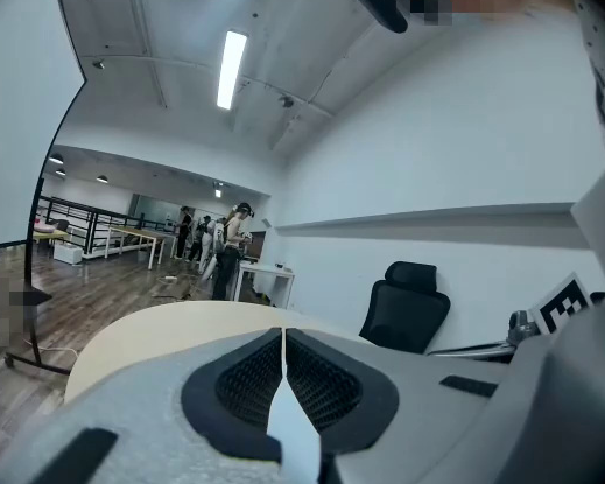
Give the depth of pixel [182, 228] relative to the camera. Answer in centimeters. About 428.2 centimeters
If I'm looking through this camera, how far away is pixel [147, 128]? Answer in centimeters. About 231.2 centimeters
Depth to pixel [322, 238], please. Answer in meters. About 2.156 meters
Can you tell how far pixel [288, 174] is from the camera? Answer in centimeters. About 336.7 centimeters
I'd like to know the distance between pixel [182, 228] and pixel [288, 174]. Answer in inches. About 132.6 inches
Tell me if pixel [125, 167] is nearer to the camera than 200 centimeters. No
